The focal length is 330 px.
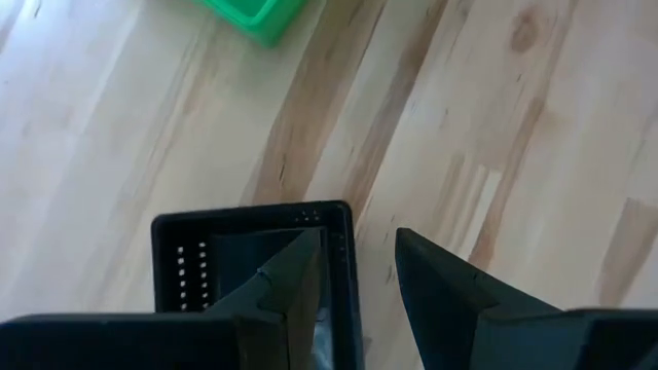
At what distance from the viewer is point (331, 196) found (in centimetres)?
25.3

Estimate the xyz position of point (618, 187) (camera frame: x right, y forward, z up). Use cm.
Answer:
(22.0, 25.3, 0.0)

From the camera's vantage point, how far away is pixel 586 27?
0.260 metres

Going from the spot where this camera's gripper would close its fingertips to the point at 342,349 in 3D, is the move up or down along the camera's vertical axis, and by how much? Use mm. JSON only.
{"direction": "down", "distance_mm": 98}

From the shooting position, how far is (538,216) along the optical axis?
9.91 inches

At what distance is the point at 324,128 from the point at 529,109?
0.526ft

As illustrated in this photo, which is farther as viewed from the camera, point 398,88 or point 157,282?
point 398,88

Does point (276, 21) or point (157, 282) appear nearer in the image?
point (157, 282)

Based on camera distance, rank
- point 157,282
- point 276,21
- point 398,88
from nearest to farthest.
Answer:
point 157,282 → point 276,21 → point 398,88

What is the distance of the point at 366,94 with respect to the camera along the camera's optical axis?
25.7 cm

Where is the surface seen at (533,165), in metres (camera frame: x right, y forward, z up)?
(0.155, 0.254, 0.017)

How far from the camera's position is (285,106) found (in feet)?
0.842

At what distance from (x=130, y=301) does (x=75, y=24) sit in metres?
0.222

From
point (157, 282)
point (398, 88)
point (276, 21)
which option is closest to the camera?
point (157, 282)

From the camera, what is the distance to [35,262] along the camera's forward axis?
0.250 metres

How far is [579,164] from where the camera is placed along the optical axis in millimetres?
254

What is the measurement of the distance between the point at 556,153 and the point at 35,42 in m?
0.416

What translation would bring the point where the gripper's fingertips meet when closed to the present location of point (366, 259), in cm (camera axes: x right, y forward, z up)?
(1.6, 14.1, -3.5)

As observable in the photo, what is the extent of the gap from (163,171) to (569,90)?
0.320 meters

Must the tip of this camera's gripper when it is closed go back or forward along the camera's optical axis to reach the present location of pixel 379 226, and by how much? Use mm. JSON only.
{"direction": "forward", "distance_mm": 142}

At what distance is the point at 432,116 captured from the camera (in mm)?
256

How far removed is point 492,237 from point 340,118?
147 mm

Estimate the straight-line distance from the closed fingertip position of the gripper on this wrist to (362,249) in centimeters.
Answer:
14.4

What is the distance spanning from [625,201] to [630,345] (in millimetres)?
290

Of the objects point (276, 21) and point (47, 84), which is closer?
point (276, 21)

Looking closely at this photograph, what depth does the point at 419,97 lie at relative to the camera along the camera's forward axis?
25.7 centimetres

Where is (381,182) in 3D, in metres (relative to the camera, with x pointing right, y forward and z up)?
(0.038, 0.253, 0.004)
